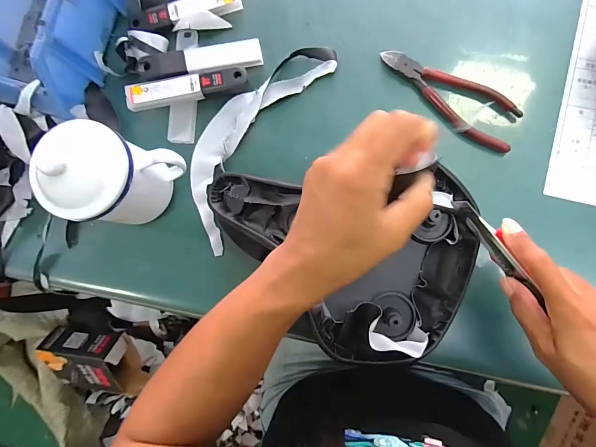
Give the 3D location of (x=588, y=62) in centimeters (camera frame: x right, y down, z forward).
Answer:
(29.9, -16.6, 31.8)

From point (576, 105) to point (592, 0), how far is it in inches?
4.64

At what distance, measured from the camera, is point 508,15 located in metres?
0.335

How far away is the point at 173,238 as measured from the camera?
43.5 centimetres

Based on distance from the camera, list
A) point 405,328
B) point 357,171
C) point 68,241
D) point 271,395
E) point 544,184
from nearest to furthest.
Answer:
point 357,171 < point 405,328 < point 544,184 < point 68,241 < point 271,395

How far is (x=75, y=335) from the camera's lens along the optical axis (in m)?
0.694

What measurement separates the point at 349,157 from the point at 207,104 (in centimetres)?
24.8

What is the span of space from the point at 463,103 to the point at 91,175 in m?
0.353

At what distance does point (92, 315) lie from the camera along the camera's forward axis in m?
0.717

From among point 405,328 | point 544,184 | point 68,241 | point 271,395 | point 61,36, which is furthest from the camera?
point 271,395

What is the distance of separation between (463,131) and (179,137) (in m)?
0.299

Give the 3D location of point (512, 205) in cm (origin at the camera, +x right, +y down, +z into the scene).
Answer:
(22.3, -1.9, 32.7)

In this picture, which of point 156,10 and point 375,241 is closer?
point 375,241

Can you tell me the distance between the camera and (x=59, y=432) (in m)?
0.745

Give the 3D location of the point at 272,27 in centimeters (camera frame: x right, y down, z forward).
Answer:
(-2.6, -21.7, 37.6)

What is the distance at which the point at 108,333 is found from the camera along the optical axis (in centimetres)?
69.8

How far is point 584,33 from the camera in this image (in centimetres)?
32.1

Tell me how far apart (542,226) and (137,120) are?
0.448 meters

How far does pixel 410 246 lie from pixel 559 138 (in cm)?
19.2

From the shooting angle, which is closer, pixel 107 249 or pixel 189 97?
pixel 189 97

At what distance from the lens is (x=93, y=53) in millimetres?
388

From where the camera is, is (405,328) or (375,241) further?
(405,328)

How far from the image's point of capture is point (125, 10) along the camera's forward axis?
0.403 metres
